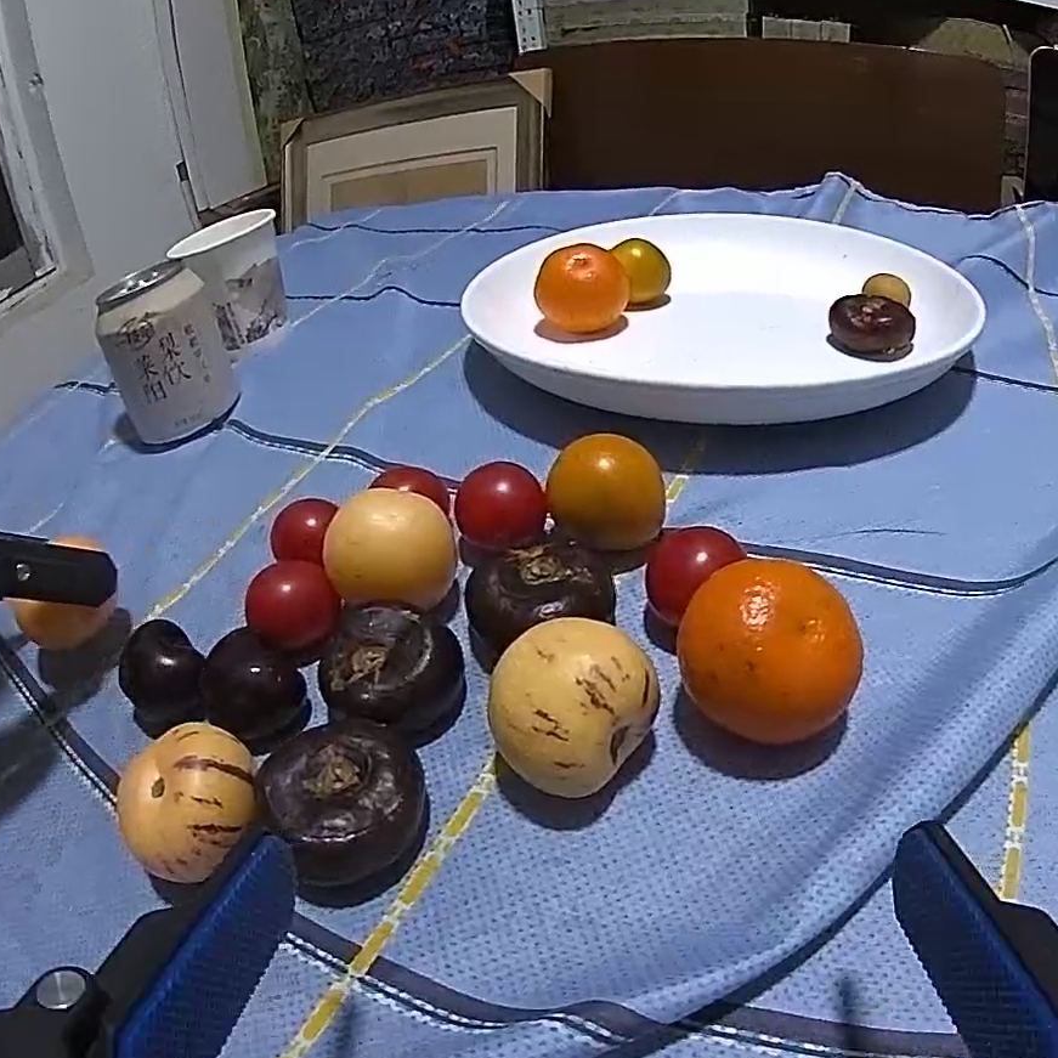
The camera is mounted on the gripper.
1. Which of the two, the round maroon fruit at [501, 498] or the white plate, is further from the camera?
The white plate.
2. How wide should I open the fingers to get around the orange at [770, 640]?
About 45 millimetres.
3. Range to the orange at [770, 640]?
About 167 millimetres.
